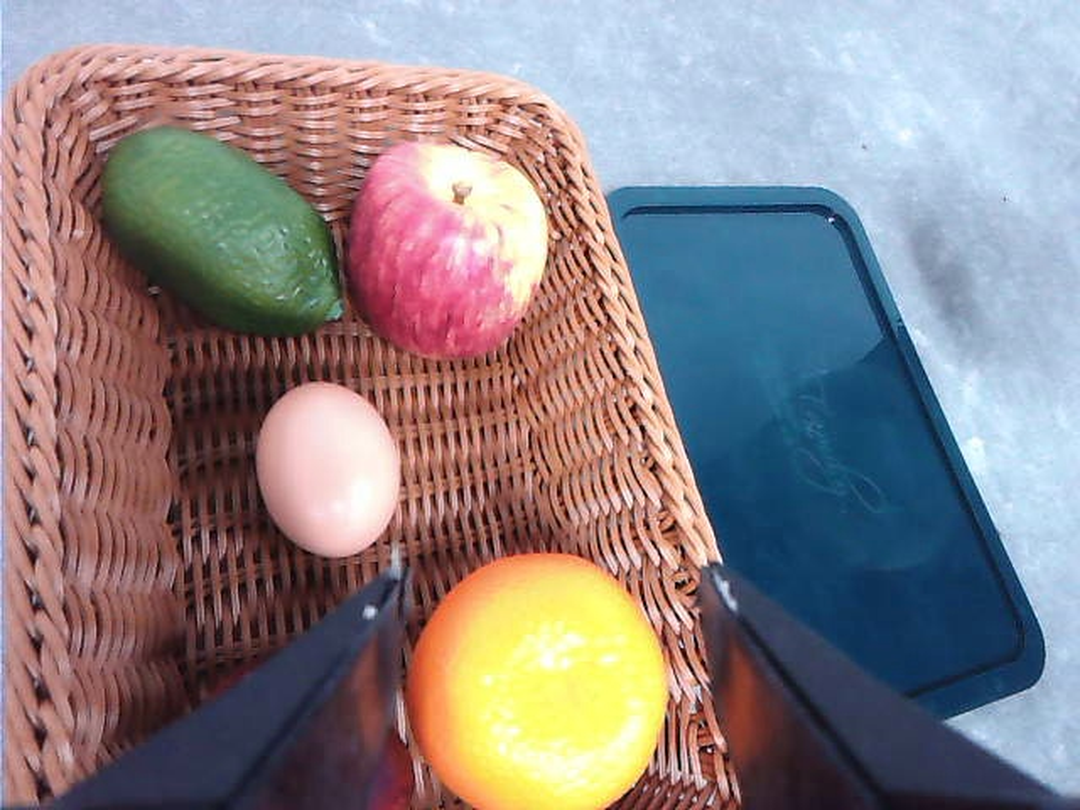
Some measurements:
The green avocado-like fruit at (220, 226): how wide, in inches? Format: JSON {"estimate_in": 2.1}
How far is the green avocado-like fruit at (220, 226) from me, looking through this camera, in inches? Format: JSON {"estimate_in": 9.7}
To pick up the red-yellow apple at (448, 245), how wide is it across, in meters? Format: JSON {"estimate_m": 0.067}
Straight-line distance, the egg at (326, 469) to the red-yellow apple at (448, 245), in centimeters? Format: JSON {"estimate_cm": 8.2}
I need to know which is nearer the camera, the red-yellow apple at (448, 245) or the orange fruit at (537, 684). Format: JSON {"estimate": "orange fruit"}
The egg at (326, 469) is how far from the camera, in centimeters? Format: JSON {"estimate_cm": 23.8}
